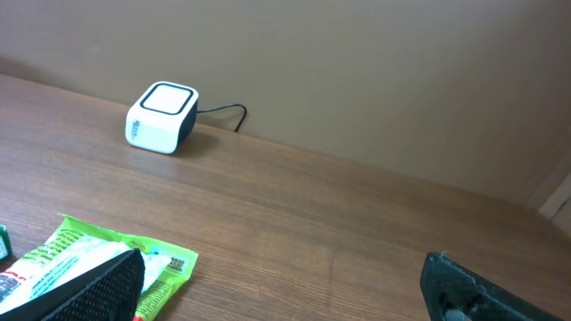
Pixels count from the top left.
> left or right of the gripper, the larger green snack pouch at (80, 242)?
left
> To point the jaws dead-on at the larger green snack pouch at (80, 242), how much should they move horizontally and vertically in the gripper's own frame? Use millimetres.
left 180; down 101
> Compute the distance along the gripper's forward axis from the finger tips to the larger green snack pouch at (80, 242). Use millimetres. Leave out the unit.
128
